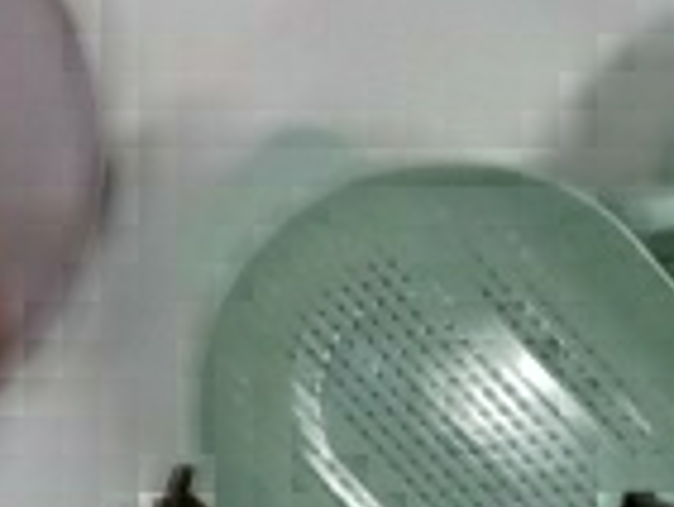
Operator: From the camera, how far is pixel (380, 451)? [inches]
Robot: About 22.3 inches.
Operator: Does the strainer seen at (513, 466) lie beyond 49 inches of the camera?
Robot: No.
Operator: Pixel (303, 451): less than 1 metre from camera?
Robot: Yes.
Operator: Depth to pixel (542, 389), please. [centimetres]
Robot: About 57.4 centimetres.
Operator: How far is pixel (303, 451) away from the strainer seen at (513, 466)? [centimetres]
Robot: About 8.0 centimetres.
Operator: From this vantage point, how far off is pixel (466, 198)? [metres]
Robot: About 0.560 metres.
